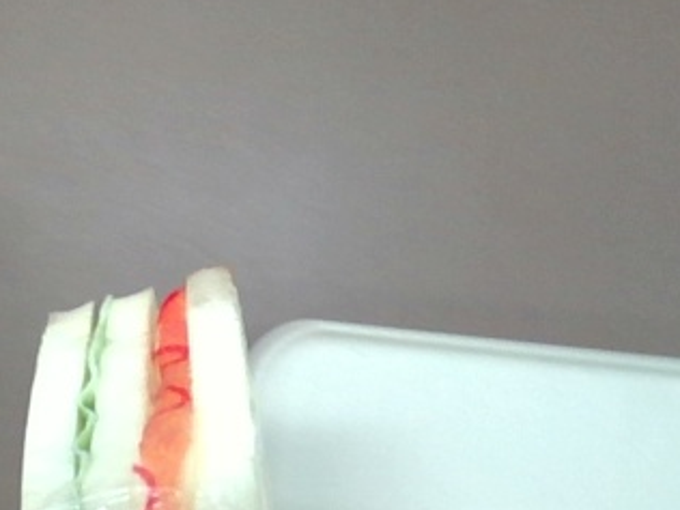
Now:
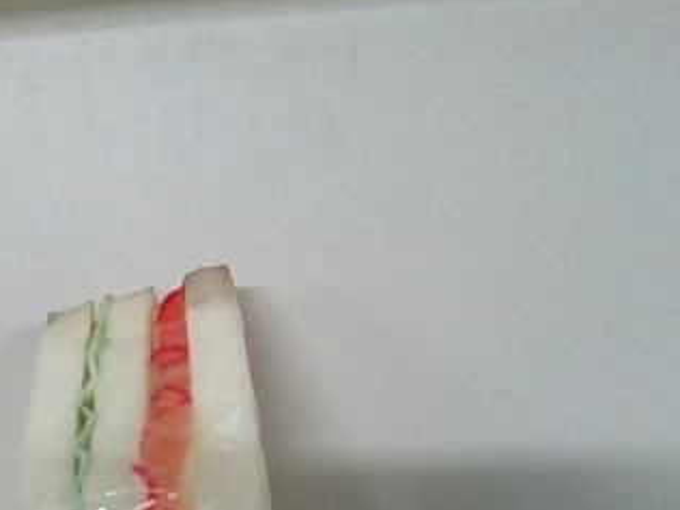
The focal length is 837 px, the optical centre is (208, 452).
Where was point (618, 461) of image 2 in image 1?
out of view
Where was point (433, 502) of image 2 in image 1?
out of view
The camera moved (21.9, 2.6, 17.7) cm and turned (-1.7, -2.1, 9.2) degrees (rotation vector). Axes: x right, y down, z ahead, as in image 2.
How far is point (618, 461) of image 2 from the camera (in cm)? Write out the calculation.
In image 1: out of view, so can't triangulate
Depth by eye ≈ 21.5 cm
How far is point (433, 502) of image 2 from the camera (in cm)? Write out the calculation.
In image 1: out of view, so can't triangulate
Depth by eye ≈ 22.1 cm
